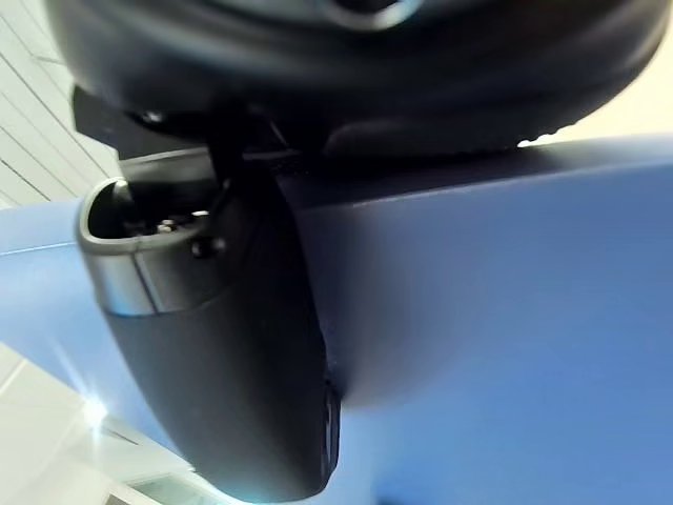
The estimated depth of pixel (440, 202) from the camera is 6.6 centimeters.
Looking at pixel (569, 143) and pixel (342, 351), what sits nearer the lens is pixel (569, 143).
The distance of pixel (440, 202) from pixel (342, 351) is about 4.9 centimeters.
Judging by eye, pixel (620, 349) is 8.1 centimeters from the camera.
In the comparison between pixel (653, 361) and pixel (557, 202), the closer to the camera is pixel (557, 202).
